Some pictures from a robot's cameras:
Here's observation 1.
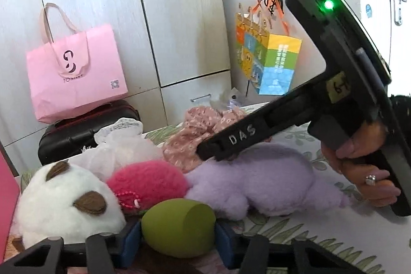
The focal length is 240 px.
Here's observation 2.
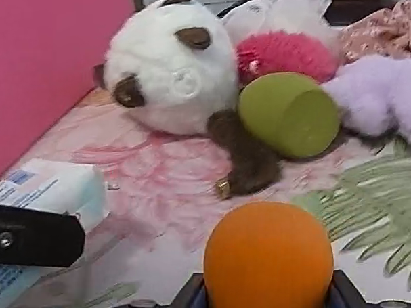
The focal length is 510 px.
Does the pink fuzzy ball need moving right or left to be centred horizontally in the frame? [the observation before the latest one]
right

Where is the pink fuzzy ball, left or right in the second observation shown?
right

